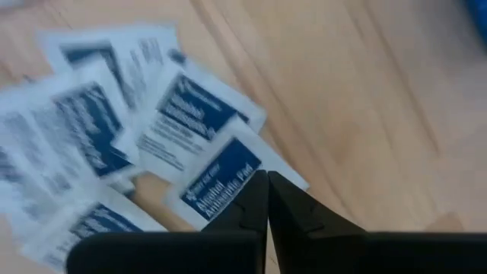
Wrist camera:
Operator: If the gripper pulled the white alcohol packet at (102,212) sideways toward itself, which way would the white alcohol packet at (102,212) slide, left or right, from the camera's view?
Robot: right
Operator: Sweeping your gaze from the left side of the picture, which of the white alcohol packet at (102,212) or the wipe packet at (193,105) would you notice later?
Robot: the wipe packet
